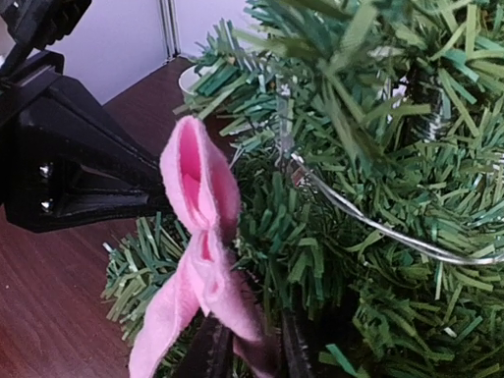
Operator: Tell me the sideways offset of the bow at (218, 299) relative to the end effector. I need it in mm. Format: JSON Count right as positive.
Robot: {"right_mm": -10}
